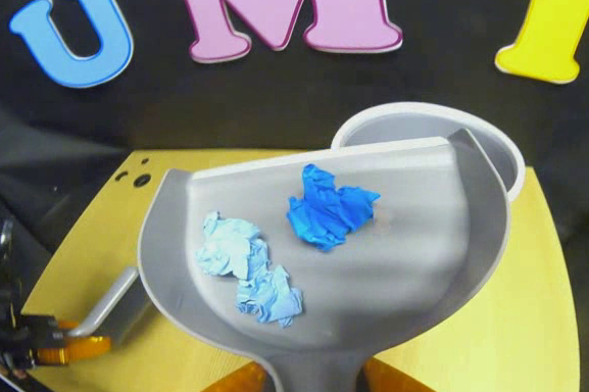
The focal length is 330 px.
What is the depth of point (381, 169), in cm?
19.6
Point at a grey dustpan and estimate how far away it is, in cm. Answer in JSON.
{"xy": [408, 250], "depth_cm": 17.1}
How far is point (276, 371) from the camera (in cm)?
11.7
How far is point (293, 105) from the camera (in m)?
0.58
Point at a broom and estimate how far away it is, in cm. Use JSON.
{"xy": [113, 306], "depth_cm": 33.8}
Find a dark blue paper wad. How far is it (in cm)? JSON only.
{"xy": [330, 209], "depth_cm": 18.7}
